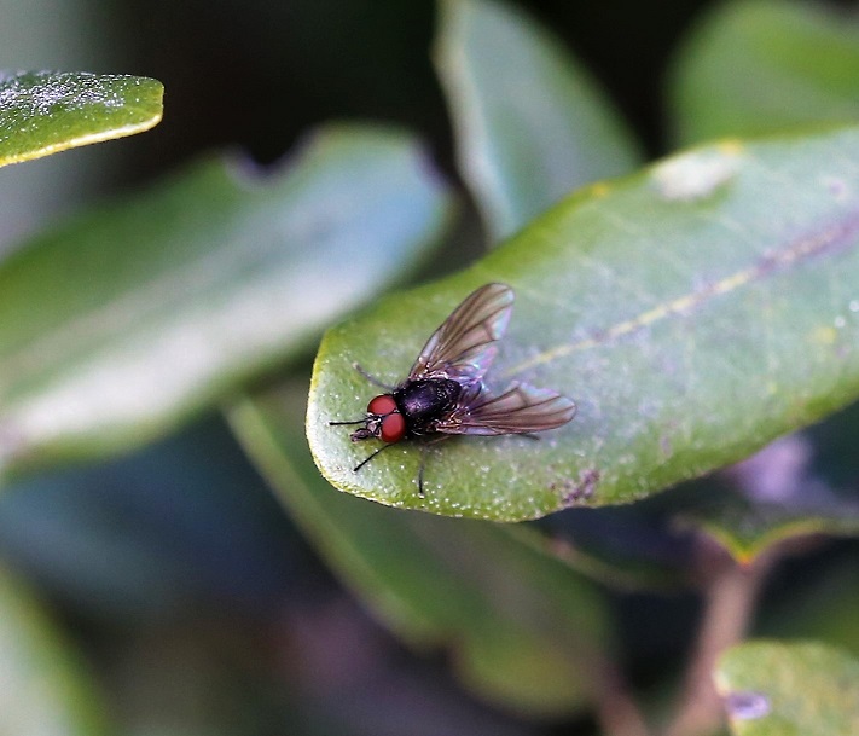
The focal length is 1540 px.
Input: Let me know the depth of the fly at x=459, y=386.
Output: Roughly 5.6 cm.
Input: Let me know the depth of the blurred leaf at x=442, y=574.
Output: Roughly 7.0 cm.
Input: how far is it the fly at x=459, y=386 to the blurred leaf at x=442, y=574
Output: 1.6 cm
